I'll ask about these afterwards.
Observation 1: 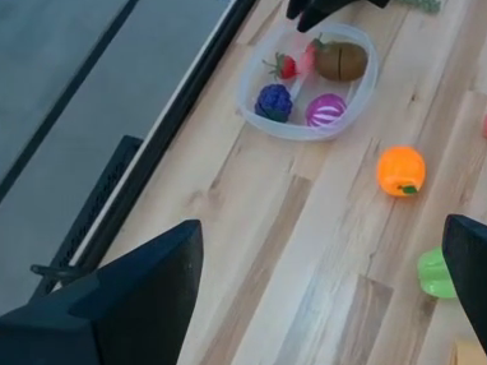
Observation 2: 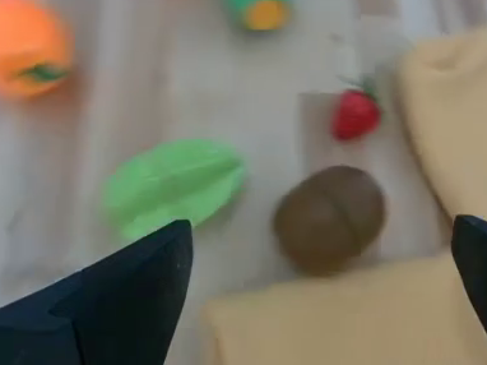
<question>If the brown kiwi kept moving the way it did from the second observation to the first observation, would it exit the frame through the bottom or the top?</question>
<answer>The top</answer>
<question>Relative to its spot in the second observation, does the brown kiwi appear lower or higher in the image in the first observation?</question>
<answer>Higher</answer>
